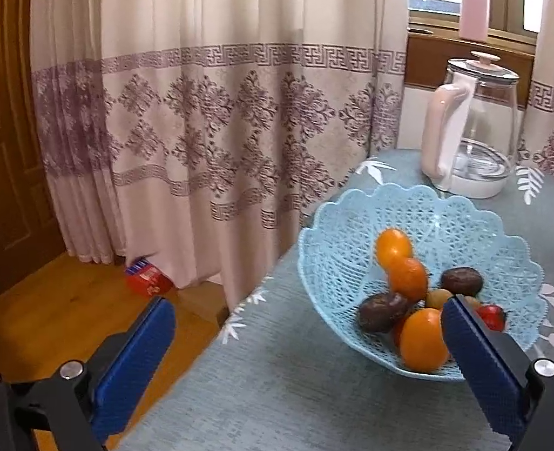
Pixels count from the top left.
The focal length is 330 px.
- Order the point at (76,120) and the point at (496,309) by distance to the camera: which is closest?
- the point at (496,309)
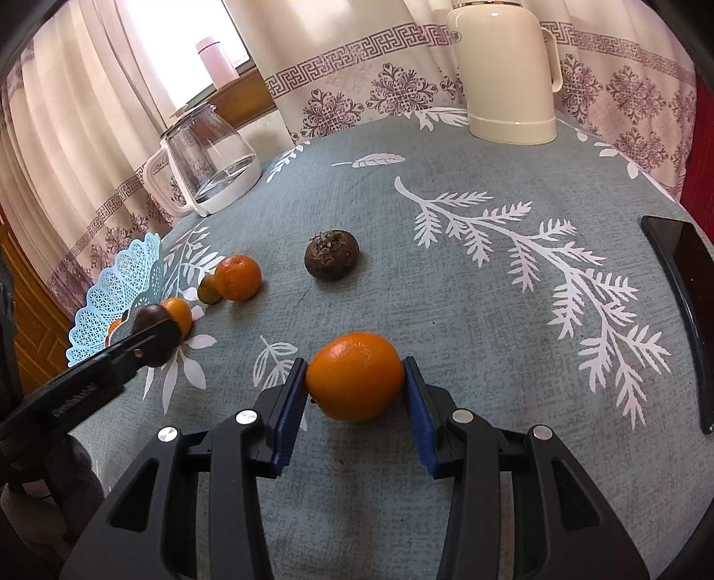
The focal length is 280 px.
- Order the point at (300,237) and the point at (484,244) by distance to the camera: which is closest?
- the point at (484,244)
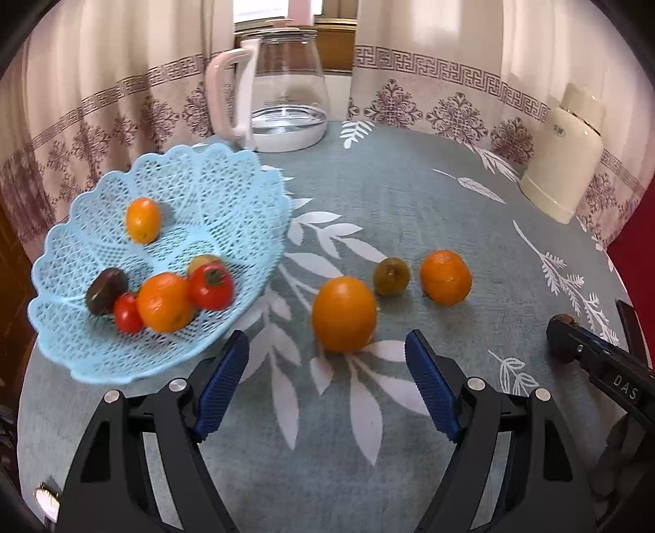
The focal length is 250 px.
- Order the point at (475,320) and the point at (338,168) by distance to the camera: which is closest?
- the point at (475,320)
